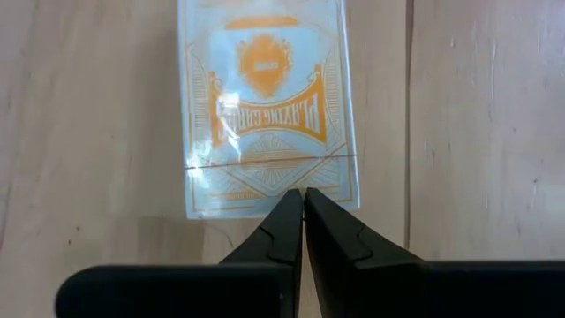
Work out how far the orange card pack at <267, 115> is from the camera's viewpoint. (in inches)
4.5 in.

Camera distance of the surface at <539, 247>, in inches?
5.0 in.

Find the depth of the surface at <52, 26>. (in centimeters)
12.6 cm.

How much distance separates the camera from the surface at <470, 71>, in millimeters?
129 mm.

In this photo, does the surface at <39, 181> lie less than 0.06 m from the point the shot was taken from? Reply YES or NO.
NO.

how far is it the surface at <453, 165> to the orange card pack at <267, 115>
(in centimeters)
8.6 cm.

